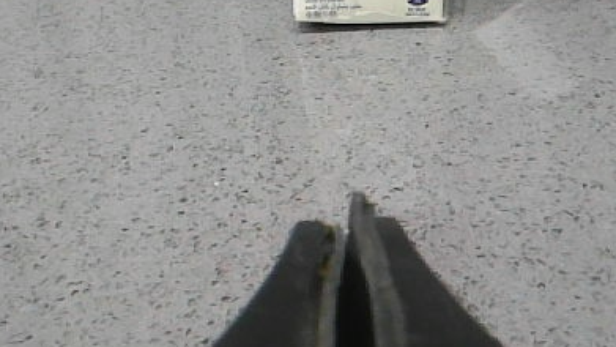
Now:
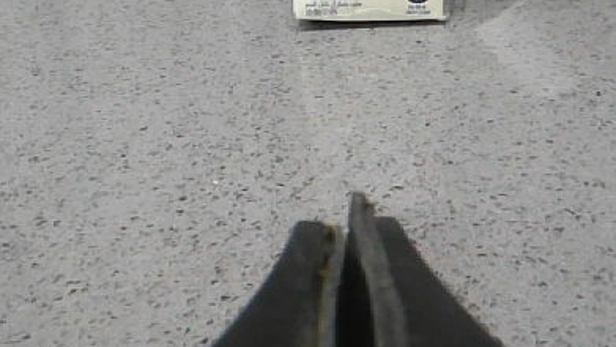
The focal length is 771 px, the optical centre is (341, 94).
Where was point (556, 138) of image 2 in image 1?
[555, 139]
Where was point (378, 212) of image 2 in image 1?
[378, 212]
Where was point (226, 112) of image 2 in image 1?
[226, 114]
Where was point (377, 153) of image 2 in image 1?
[376, 155]
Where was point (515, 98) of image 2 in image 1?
[514, 100]
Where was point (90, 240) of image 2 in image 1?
[91, 241]
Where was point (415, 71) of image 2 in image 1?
[414, 73]
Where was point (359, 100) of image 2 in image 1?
[359, 101]
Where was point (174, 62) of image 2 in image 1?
[174, 64]
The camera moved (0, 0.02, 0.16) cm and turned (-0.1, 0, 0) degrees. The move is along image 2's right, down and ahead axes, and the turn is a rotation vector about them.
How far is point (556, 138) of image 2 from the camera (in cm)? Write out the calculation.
Match in image 1: (555, 139)
Lens distortion: small
Without the rotation = (555, 139) rotated by (0.1, 0, 0) degrees = (555, 138)
Parallax in x = 555 - 556 = -1 px, too small to triangulate
Depth ≈ 28.1 cm
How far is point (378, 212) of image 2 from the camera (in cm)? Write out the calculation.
Match in image 1: (378, 212)
Lens distortion: small
Without the rotation = (378, 212) rotated by (0.1, 0, 0) degrees = (378, 211)
Parallax in y = 211 - 212 = -1 px, too small to triangulate
Depth ≈ 25.5 cm
